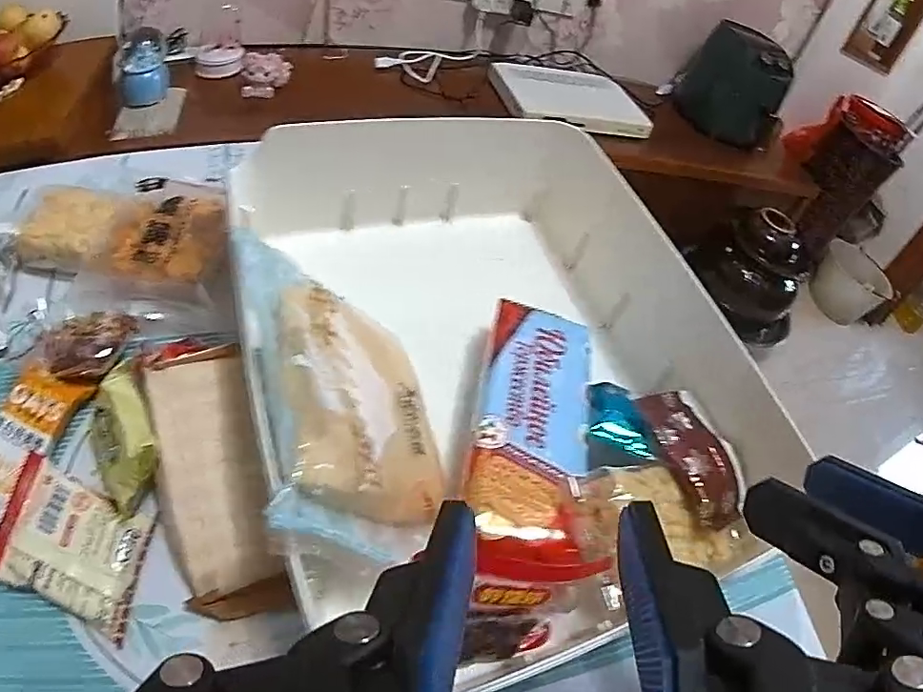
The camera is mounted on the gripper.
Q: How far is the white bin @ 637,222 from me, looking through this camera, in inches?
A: 14.0 in from the camera.
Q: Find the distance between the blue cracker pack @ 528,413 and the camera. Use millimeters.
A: The depth is 293 mm.
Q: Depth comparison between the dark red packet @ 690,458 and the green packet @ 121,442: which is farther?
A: It would be the dark red packet.
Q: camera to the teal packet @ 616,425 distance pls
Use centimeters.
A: 30.5 cm, roughly.
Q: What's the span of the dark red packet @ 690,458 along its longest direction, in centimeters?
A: I'd guess 8.0 cm.
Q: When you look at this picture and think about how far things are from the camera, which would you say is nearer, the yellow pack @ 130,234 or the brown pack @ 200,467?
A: The brown pack, by the look of it.
